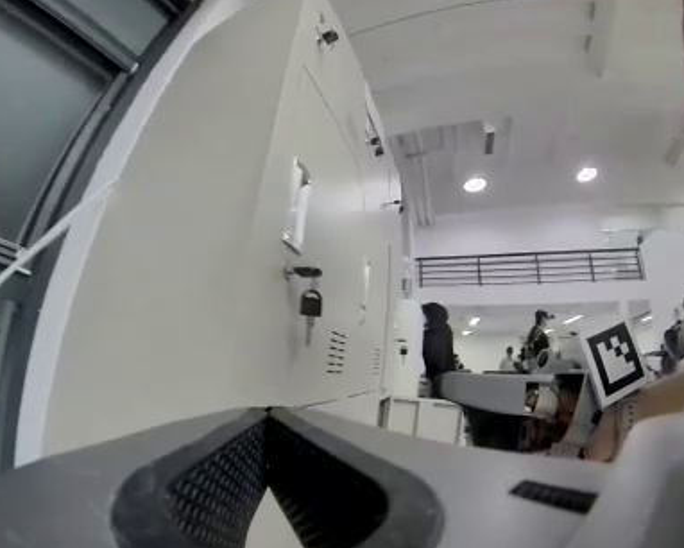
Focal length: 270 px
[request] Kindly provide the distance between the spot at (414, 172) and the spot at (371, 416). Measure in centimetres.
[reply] ~624.0 cm
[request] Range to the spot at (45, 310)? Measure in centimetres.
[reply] ~41.0 cm
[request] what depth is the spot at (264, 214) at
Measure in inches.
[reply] ~9.5 in
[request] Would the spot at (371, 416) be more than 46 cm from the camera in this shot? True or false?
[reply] True
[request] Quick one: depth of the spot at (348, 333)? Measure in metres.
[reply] ~0.452 m
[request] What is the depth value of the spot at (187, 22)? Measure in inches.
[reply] ~33.2 in
